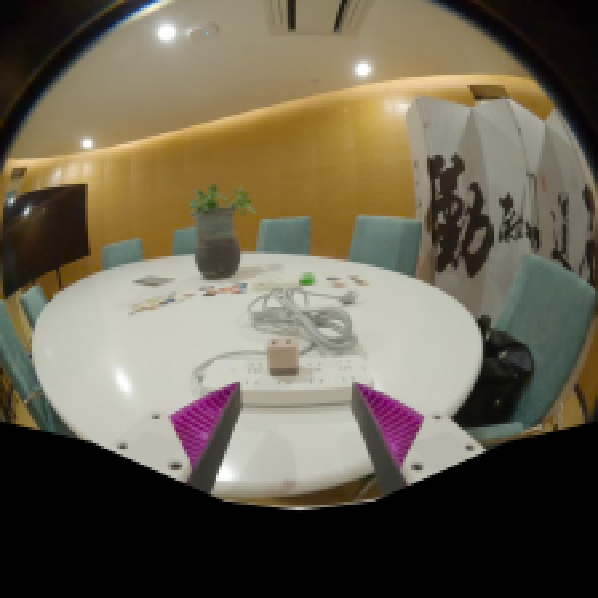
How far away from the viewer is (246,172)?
2.900m

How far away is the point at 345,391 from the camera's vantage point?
0.894ft

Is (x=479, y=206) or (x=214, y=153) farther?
(x=214, y=153)

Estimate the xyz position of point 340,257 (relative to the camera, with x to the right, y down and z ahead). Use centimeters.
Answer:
(51.5, -50.7, 287.3)

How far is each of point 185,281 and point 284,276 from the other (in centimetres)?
44.2

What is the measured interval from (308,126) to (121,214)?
119.80 inches

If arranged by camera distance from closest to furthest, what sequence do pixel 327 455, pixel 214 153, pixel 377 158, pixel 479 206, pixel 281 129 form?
pixel 327 455, pixel 479 206, pixel 377 158, pixel 281 129, pixel 214 153

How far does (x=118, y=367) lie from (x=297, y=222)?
1.610 meters

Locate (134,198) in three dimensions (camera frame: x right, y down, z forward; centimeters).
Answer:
(-255.0, -153.8, 268.8)

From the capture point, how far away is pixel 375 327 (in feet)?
1.565

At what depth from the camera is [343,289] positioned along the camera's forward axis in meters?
0.718

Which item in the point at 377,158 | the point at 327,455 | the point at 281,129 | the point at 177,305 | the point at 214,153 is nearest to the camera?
the point at 327,455

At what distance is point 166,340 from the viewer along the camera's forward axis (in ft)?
1.485

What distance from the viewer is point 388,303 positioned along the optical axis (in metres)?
0.595

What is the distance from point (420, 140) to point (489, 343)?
1.296 metres

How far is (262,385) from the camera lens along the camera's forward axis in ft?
0.917

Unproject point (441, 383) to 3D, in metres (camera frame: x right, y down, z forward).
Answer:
(0.216, 0.129, 0.289)

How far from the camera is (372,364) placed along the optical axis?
0.359m

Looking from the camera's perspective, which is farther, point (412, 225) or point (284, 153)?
point (284, 153)

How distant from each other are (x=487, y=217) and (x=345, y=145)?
192.0cm

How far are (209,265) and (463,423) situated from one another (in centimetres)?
100.8

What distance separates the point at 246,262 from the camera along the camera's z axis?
4.003ft

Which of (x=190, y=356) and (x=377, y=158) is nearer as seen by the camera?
(x=190, y=356)
